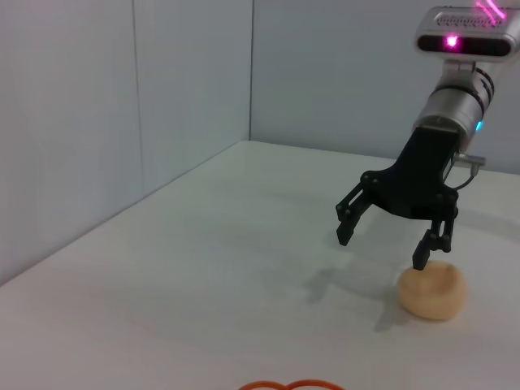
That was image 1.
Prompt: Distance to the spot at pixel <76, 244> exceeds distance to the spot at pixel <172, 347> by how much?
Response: by 0.158 m

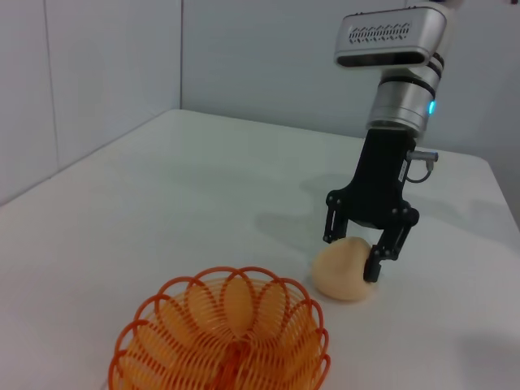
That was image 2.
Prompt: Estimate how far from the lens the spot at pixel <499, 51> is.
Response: The spot at pixel <499, 51> sits about 0.813 m away.

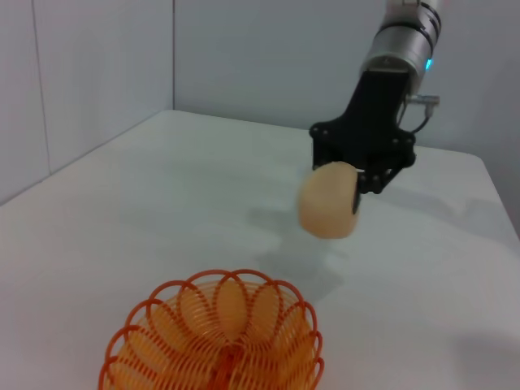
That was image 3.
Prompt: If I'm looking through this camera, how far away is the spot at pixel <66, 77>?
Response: I'd say 0.631 m.

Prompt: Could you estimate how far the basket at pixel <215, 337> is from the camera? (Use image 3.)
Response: Approximately 0.370 m.

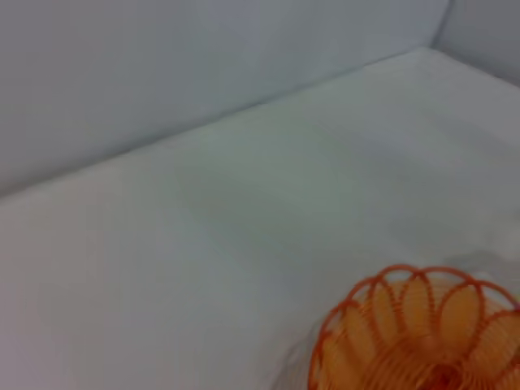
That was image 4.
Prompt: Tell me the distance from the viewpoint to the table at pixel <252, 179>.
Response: Roughly 0.455 m from the viewpoint.

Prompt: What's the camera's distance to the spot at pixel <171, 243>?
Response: It's about 0.374 m away.

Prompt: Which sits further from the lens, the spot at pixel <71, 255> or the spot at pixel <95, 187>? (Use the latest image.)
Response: The spot at pixel <95, 187> is further.

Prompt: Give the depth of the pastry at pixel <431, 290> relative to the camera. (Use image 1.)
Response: It's 0.456 m away.

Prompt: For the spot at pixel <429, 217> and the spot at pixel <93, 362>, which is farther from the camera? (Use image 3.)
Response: Probably the spot at pixel <429, 217>.

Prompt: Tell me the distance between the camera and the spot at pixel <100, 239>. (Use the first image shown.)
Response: Roughly 0.591 m.

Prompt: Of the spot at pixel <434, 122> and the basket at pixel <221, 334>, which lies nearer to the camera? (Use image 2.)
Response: The basket at pixel <221, 334> is nearer the lens.

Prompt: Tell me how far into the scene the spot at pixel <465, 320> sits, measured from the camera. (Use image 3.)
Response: 0.454 m or so.

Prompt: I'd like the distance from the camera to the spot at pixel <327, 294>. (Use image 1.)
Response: The depth is 0.500 m.

